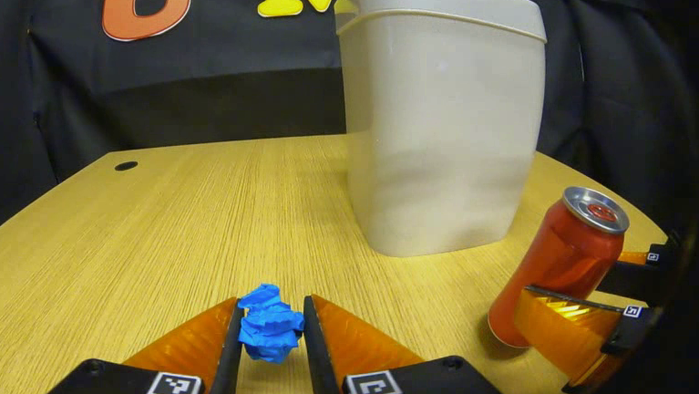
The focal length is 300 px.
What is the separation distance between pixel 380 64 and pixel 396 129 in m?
0.059

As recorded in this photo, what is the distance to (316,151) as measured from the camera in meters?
0.571

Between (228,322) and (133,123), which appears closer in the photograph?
(228,322)

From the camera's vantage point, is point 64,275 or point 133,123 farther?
point 133,123

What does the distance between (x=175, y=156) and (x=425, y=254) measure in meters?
0.523

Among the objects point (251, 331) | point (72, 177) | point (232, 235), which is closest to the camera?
point (251, 331)

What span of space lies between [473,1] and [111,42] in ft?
2.558

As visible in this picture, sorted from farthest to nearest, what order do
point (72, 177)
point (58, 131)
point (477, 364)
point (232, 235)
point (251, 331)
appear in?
point (58, 131)
point (72, 177)
point (232, 235)
point (477, 364)
point (251, 331)

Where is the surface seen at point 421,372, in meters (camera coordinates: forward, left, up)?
(0.074, -0.027, -0.061)

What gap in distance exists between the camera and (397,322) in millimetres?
213

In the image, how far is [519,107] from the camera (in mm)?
221

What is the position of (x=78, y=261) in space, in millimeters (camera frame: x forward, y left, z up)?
(209, 288, -89)

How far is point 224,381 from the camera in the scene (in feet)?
0.231

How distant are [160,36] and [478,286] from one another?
0.810m

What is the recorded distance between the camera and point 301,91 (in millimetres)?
621

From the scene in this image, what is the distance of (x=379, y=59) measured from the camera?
199 mm

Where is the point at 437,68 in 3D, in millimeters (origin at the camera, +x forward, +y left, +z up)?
(196, -73, 107)

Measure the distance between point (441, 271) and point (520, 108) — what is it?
187mm

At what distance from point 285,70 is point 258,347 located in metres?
0.637

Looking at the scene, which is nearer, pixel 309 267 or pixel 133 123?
pixel 309 267

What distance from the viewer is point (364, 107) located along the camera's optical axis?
0.820 feet

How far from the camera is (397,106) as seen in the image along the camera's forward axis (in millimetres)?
214

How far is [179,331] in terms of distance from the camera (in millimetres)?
95
